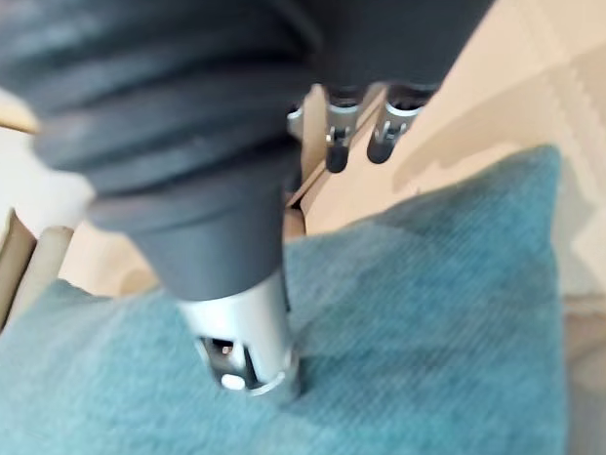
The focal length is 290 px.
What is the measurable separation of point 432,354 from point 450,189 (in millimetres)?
70

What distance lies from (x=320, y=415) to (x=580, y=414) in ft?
0.243

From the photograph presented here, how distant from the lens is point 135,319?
0.410 feet

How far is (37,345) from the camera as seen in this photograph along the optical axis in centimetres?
17.7

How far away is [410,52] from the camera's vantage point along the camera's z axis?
0.229 feet

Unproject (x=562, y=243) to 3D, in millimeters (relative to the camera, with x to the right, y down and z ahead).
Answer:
(89, 6, 104)

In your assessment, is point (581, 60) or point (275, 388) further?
point (581, 60)

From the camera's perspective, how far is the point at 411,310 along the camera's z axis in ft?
0.322

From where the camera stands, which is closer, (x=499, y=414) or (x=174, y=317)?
(x=499, y=414)

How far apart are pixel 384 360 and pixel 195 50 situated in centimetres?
9.0

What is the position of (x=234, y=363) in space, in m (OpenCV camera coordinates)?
(-0.016, 0.032, 0.067)

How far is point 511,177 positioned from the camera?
12.2 centimetres

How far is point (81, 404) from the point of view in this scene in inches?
4.68

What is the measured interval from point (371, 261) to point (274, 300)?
59 millimetres

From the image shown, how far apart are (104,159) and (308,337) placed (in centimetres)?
7.7

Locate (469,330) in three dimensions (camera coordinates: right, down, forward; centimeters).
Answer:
(5.2, 3.2, 9.3)

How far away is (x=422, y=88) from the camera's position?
0.088 metres

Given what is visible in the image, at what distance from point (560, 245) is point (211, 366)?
0.396 feet

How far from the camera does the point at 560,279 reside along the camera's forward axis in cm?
10.7

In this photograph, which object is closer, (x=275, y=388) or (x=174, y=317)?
(x=275, y=388)

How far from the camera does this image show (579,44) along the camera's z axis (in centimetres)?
11.4
